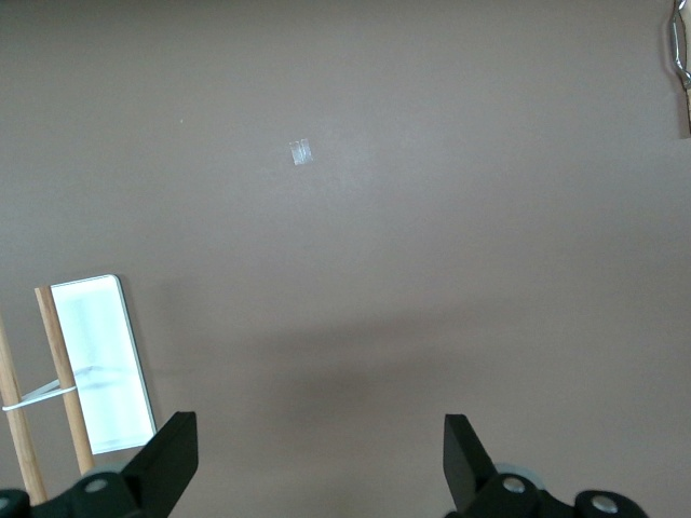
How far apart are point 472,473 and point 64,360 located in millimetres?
496

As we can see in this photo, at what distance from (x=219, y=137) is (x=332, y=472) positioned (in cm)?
48.0

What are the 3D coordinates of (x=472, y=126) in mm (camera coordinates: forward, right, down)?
(541, 160, -178)

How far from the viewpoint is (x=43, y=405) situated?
0.573 metres

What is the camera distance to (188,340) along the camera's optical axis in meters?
0.566

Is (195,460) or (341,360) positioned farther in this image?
(341,360)

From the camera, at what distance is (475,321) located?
56.3 centimetres

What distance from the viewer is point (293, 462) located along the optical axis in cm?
58.1

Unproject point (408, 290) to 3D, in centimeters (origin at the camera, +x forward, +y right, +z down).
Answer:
(56.0, 8.0, 3.6)

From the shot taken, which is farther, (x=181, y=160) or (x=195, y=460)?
(x=181, y=160)

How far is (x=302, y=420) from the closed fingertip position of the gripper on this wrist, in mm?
442

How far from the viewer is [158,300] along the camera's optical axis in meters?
0.562

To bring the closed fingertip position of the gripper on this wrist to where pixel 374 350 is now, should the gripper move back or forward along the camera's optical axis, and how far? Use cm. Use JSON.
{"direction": "forward", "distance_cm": 40.2}

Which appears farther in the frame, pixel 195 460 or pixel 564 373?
pixel 564 373

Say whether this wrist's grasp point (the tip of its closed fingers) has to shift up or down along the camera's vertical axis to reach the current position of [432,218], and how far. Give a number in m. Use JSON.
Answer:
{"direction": "up", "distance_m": 0.122}

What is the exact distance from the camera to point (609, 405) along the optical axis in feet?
1.876

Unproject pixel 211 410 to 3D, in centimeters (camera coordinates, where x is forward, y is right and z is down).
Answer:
(57.5, -19.0, 20.3)

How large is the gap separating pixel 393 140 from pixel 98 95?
0.388 meters

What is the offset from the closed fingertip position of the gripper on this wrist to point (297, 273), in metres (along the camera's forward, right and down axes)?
(0.394, -0.058, -0.049)

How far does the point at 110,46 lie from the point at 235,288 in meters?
0.350

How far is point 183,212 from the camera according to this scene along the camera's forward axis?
0.552 meters

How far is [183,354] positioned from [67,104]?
361 mm

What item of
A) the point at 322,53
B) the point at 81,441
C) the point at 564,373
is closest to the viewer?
the point at 81,441

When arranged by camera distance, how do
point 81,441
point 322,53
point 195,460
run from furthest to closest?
1. point 322,53
2. point 81,441
3. point 195,460

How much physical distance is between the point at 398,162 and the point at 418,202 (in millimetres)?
58

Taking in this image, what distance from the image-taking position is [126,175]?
1.797ft

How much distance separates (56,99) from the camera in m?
0.540
